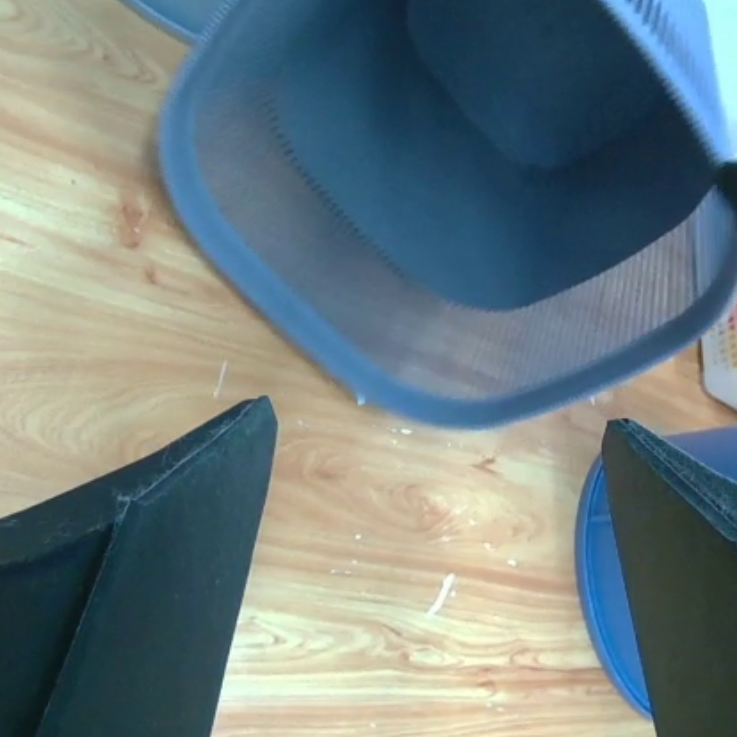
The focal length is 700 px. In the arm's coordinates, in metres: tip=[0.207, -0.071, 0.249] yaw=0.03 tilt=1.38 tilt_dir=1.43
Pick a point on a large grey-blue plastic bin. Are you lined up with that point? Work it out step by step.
Large grey-blue plastic bin: at (465, 175)
Where the gripper would land if lowered vertically: (87, 545)
Gap right in the picture: about 0.162 m
Gap up in the picture: about 0.254 m
Picture right, in the arm's axes = (cos(yaw), sin(yaw)) = (cos(0.03), sin(0.03)) = (1.000, 0.030)
Picture up, in the arm's axes = (-sin(yaw), cos(yaw)) = (-0.030, 1.000)
Move = gap right * picture right + gap up * picture up = 0.162 * (1.000, 0.030) + 0.254 * (-0.030, 1.000) = (0.154, 0.259) m
New position = tip + move = (0.207, -0.071) + (0.154, 0.259) = (0.361, 0.188) m
Length of the move = sqrt(0.154^2 + 0.259^2) = 0.301 m
Lined up (within 0.02 m)? 0.301 >= 0.02, so no
